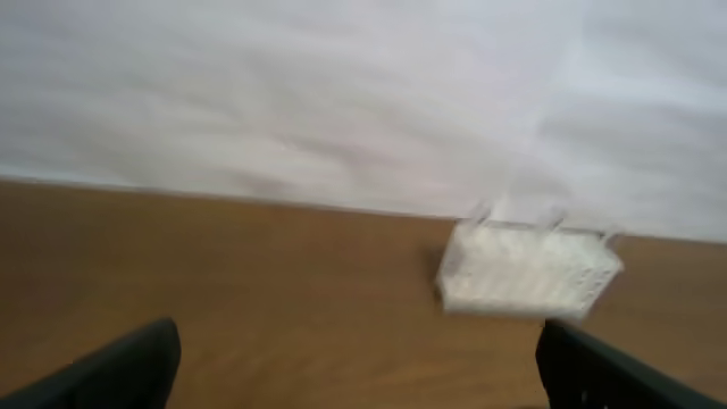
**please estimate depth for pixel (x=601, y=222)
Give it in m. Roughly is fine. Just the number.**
0.61

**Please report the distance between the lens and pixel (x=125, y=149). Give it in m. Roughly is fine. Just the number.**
0.51

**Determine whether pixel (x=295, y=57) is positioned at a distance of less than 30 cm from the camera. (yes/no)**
No

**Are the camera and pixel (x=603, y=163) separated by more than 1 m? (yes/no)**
No

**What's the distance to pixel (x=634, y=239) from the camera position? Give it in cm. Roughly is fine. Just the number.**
62

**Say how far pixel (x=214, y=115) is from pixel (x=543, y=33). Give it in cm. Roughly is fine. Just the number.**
43

